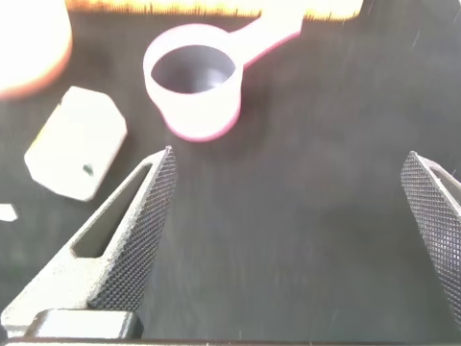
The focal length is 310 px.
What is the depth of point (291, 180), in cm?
30.0
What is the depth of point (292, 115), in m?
0.332
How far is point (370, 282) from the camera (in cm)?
26.1
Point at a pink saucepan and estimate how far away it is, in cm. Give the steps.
Position in the image: (198, 56)
Edge pixels: (221, 29), (232, 125)
Size in pixels = sqrt((232 - 221)**2 + (125 - 29)**2) = 97 px
True size ~ 9.1 cm
Depth = focal length * true size / size in pixels = 310 * 9.1 / 97 = 29.1 cm
